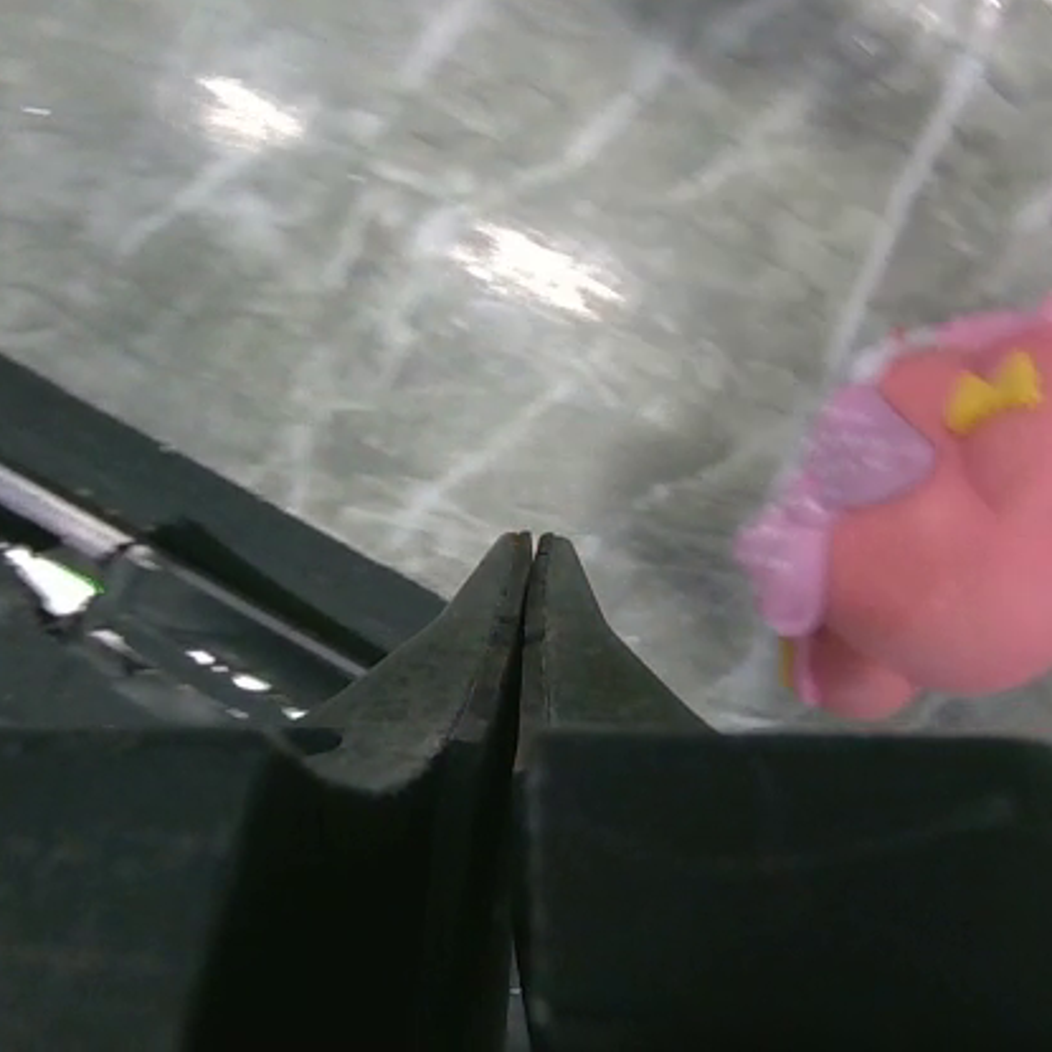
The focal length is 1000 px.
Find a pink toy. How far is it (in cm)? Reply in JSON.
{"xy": [946, 543], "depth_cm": 10.6}
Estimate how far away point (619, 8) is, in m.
0.150
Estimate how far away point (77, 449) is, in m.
0.205
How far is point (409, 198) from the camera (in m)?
0.167
